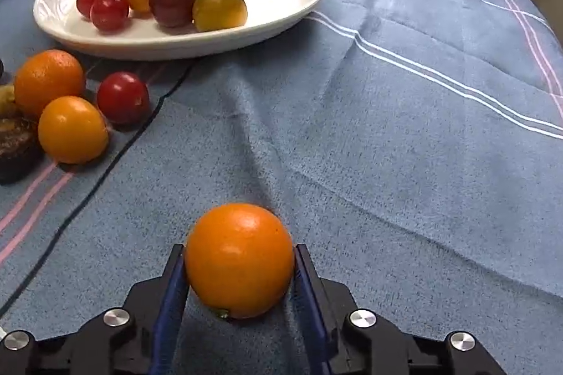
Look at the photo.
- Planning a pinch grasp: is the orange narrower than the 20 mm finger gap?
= No
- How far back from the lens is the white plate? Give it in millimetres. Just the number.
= 202
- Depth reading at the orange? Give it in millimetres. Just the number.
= 104
